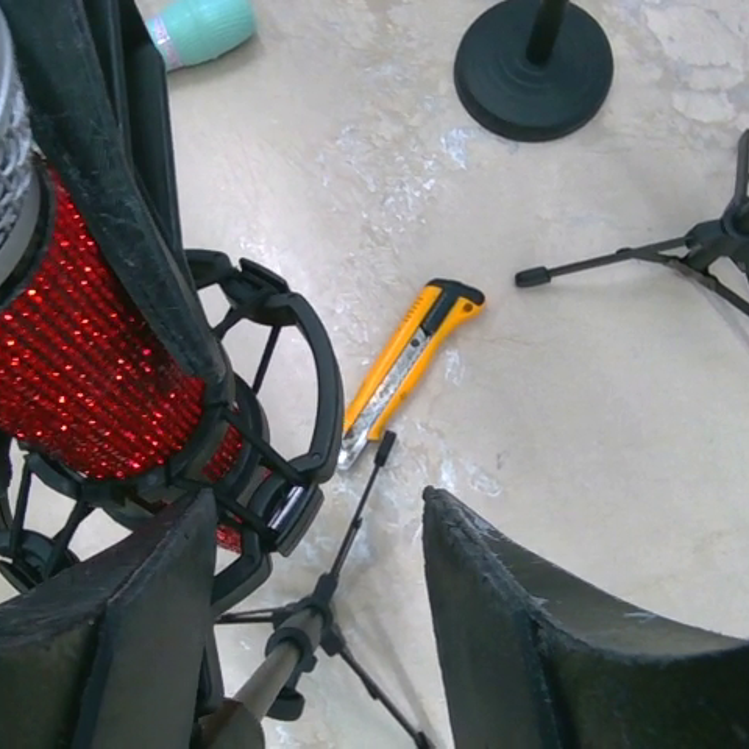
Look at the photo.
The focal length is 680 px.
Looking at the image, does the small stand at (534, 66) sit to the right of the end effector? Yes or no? Yes.
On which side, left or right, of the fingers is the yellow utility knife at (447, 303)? right
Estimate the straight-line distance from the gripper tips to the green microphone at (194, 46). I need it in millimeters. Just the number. 431
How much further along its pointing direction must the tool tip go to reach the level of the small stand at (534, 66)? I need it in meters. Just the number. 0.395
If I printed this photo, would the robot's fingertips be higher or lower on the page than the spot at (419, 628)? Higher.
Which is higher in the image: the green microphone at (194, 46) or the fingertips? The green microphone at (194, 46).
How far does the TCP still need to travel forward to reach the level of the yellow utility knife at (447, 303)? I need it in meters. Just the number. 0.254
